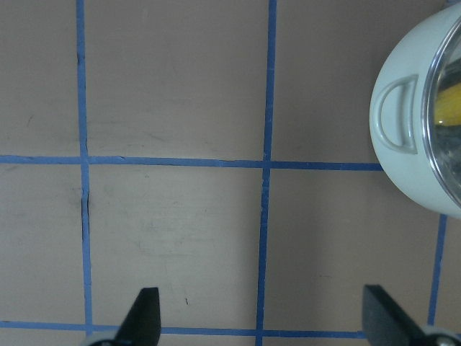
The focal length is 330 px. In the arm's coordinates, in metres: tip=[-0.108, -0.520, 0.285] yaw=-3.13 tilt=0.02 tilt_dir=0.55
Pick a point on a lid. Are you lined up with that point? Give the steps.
Lid: at (439, 81)
Where the gripper would land: (244, 193)
Offset right in the picture ≈ 0.170 m
Offset up in the picture ≈ 0.121 m
Picture right, in the arm's axes = (cos(yaw), sin(yaw)) = (cos(-3.13), sin(-3.13)) = (-1.000, -0.012)
Picture up, in the arm's axes = (-sin(yaw), cos(yaw)) = (0.012, -1.000)
Move = offset right * picture right + offset up * picture up = 0.170 * (-1.000, -0.012) + 0.121 * (0.012, -1.000) = (-0.169, -0.123) m
Goal = tip + move = (-0.108, -0.520) + (-0.169, -0.123) = (-0.277, -0.643) m
Distance to move = sqrt((-0.169)^2 + (-0.123)^2) = 0.209 m
Lined up (within 0.02 m)? 0.209 >= 0.02, so no
